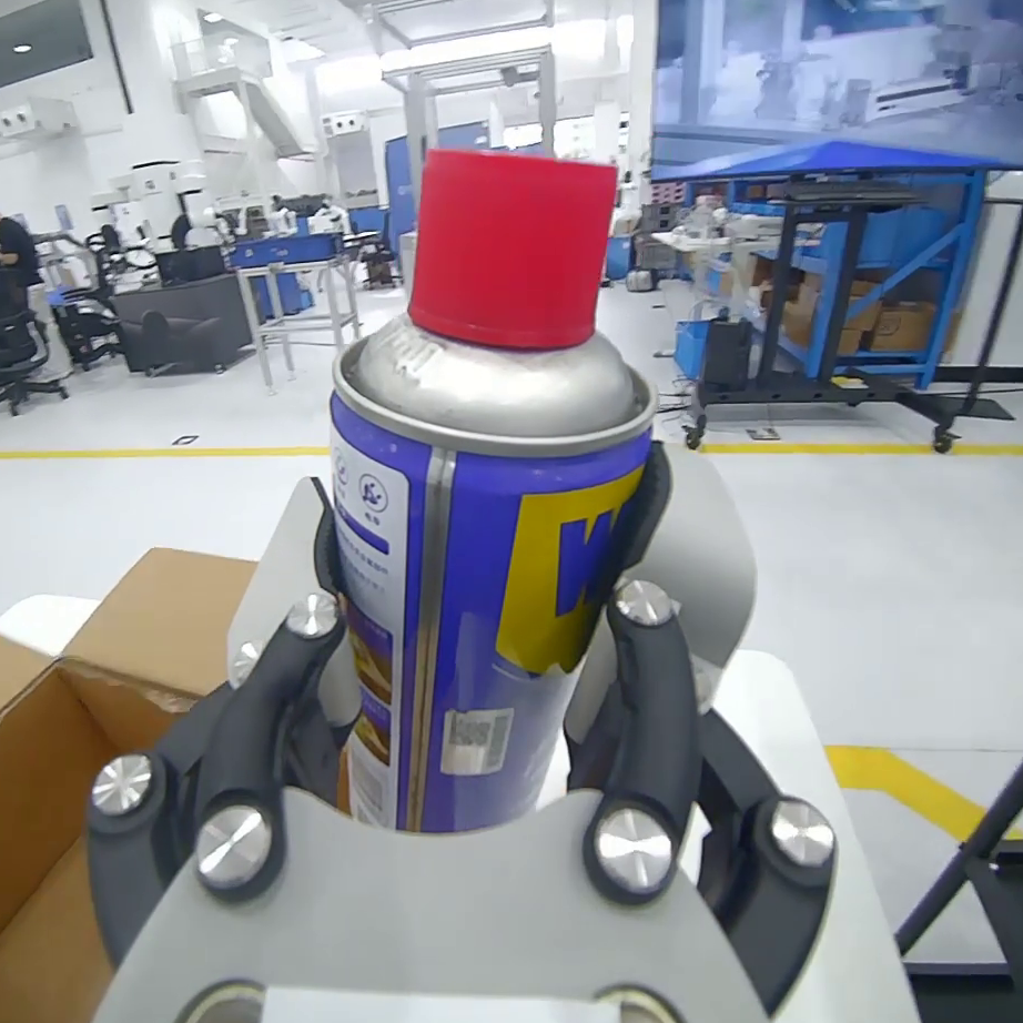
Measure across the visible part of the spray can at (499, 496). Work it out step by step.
Real span ≈ 5.2 cm
Edges: (332, 477), (620, 511)
Span in pixels = √((620 − 332)² + (511 − 477)²) = 290 px
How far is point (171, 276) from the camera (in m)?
3.951
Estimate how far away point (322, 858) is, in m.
0.057
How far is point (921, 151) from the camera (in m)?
1.761
